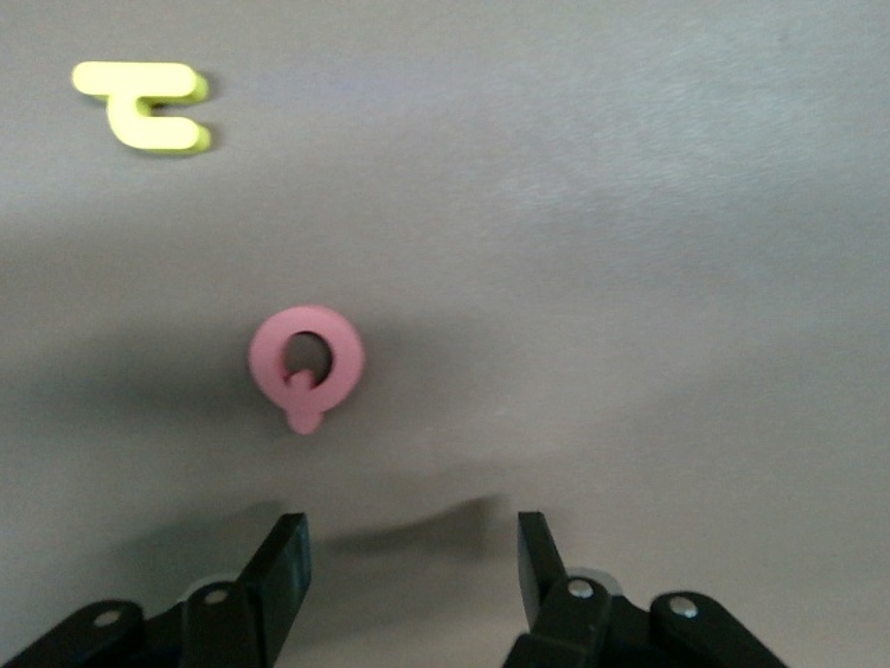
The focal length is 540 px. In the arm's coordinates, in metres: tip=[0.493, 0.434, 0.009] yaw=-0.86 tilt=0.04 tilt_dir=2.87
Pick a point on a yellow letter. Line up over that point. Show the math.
Yellow letter: at (134, 86)
Going straight down, the gripper lands at: (416, 512)
Offset right in the image ≈ -0.076 m
Offset up in the image ≈ 0.131 m
Image right, in the arm's axes = (cos(yaw), sin(yaw)) = (cos(-0.86), sin(-0.86)) = (0.652, -0.758)
Image up, in the arm's axes = (-sin(yaw), cos(yaw)) = (0.758, 0.652)
Move = offset right × image right + offset up × image up = -0.076 × (0.652, -0.758) + 0.131 × (0.758, 0.652) = (0.050, 0.143) m
New position = tip + move = (0.493, 0.434) + (0.050, 0.143) = (0.543, 0.577) m
Length of the move = √(0.050² + 0.143²) = 0.151 m
Lined up already (within 0.02 m)? 0.151 ≥ 0.02, so no
